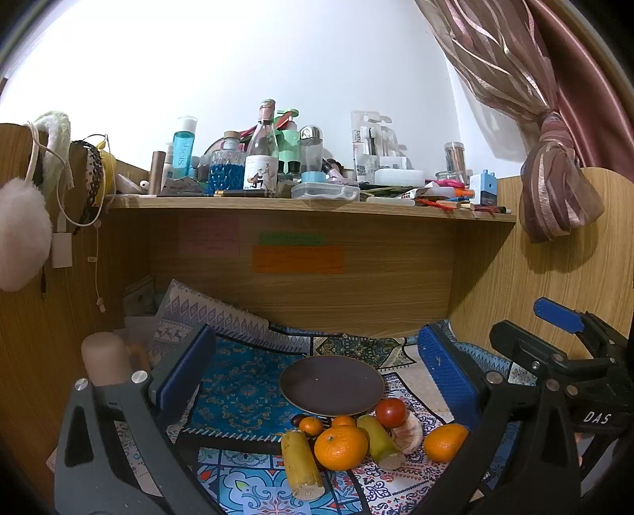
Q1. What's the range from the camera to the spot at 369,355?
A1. 550 millimetres.

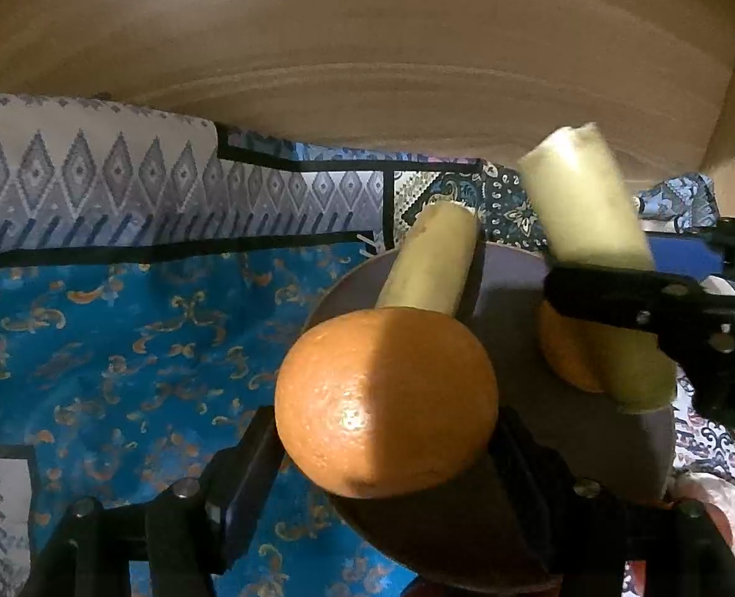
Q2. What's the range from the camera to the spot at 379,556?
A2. 124 millimetres.

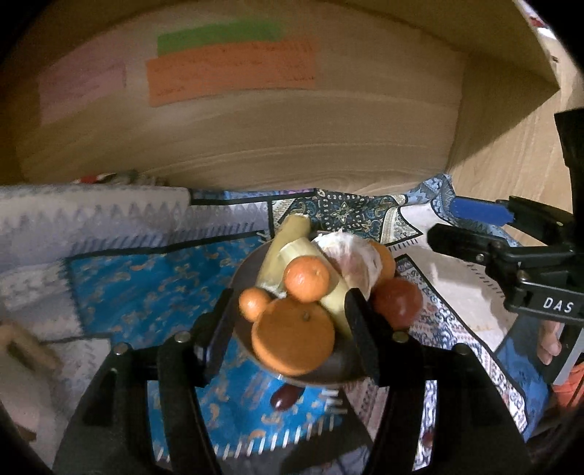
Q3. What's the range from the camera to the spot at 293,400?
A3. 149 millimetres.

